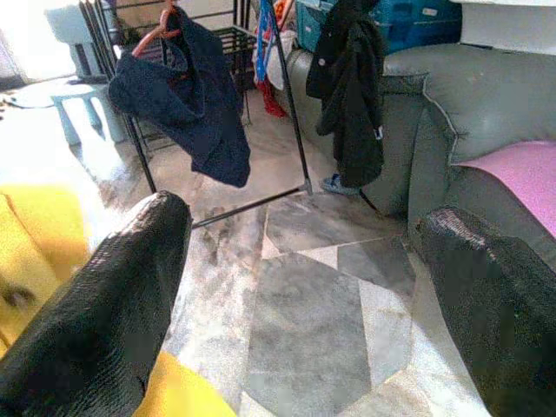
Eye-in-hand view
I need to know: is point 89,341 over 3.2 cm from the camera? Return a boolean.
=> true
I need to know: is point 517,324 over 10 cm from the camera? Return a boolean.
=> false
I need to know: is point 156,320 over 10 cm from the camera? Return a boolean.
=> false
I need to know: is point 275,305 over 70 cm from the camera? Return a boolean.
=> true
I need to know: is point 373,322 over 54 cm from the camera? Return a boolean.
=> true
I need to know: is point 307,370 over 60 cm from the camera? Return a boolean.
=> true
